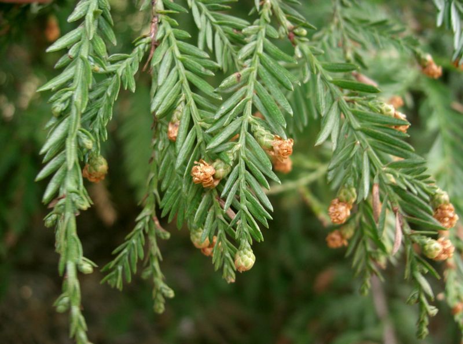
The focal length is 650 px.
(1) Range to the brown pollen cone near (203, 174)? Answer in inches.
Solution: 5.9
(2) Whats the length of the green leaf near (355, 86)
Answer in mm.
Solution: 13
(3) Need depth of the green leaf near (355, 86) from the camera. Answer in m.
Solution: 0.169
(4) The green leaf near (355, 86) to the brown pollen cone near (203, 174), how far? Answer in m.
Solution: 0.049
